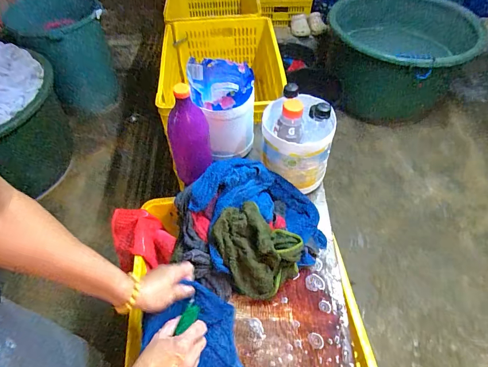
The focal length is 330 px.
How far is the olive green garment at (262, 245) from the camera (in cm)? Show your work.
Opposite edges: (218, 217), (296, 276)
Actual span: about 18.1 cm
Span in the image = sqrt((296 - 218)^2 + (276 - 217)^2) = 98 px
Depth = focal length * actual span / span in the image = 330 * 18.1 / 98 = 60.9 cm
